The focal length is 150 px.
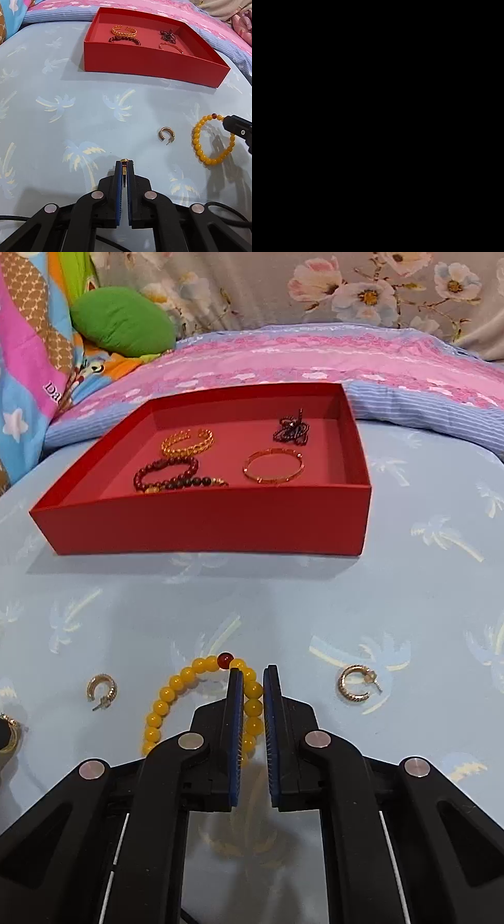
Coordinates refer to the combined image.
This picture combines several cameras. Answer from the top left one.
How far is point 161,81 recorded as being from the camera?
0.223 m

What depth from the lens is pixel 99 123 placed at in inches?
6.48

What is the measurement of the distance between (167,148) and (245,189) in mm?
130

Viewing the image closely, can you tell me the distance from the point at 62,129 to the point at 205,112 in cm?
19.6

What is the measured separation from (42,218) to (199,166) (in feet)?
0.516

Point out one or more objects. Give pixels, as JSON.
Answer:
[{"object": "gold ring", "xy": [124, 161]}]

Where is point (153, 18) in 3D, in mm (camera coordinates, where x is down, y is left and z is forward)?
(-291, -75, 333)

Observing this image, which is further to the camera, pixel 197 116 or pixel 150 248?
pixel 197 116

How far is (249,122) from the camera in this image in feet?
0.452

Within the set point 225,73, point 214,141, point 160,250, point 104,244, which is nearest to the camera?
point 160,250

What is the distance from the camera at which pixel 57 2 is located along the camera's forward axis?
0.366m

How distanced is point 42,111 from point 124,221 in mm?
148

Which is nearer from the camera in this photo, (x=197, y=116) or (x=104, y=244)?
(x=104, y=244)

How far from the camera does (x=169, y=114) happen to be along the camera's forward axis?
18.9cm

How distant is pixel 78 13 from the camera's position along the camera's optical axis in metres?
0.322

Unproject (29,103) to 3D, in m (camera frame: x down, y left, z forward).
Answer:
(-0.028, 0.121, 0.162)

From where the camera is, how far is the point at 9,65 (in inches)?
7.82

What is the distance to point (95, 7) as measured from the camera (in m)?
0.338
